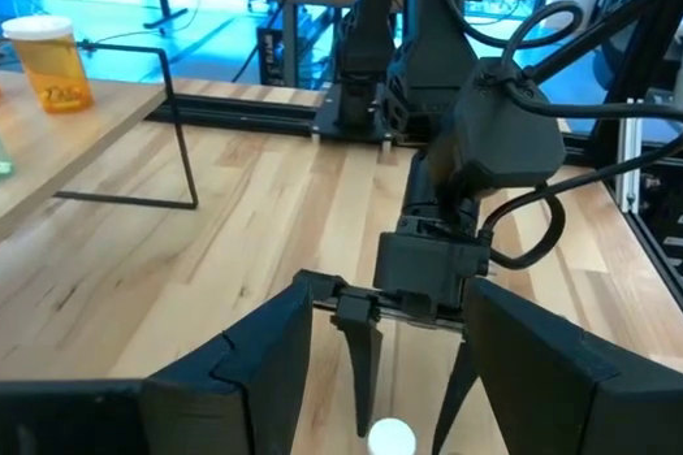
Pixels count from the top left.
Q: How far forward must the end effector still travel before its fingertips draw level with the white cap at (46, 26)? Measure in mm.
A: 253 mm
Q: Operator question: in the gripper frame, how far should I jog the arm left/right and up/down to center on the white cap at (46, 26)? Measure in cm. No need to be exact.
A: left 24 cm / up 9 cm
